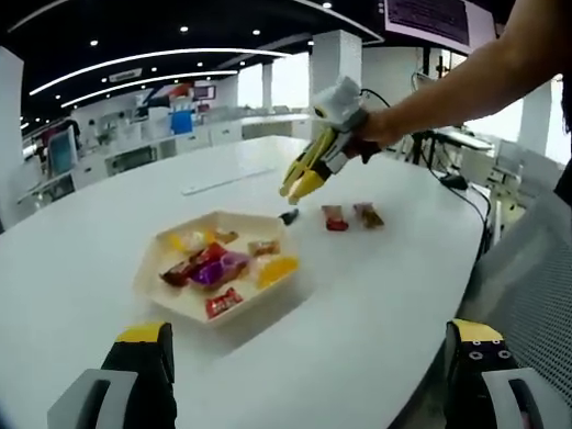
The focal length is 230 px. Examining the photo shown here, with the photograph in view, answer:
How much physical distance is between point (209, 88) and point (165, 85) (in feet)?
6.936

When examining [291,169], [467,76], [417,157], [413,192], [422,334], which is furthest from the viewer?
[417,157]

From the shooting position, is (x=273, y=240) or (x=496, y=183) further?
(x=496, y=183)

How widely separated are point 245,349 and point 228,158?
0.786 meters

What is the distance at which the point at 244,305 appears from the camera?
21.1cm

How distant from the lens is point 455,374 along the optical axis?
5.4cm

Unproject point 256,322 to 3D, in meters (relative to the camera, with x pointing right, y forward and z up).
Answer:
(-0.032, 0.217, -0.109)

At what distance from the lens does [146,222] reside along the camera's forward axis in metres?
0.426

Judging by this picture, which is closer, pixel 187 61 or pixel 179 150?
pixel 179 150

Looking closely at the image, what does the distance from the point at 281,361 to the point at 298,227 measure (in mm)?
238

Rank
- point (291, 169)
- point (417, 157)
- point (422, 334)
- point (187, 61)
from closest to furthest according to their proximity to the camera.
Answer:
point (422, 334)
point (291, 169)
point (417, 157)
point (187, 61)

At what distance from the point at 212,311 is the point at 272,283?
6.9cm

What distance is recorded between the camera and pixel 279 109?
15.271ft

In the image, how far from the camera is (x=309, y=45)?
4658mm

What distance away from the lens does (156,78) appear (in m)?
5.077

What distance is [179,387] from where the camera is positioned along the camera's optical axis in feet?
0.472

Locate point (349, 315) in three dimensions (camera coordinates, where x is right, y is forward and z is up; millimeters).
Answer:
(65, 218, -104)

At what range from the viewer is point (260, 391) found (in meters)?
0.148

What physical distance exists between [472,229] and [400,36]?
17.149 ft

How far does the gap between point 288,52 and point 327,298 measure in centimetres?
661.5

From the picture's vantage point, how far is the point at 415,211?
0.429 metres

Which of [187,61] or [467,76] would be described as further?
[187,61]

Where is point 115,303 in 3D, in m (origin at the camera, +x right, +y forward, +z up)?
(-0.226, 0.226, -0.110)
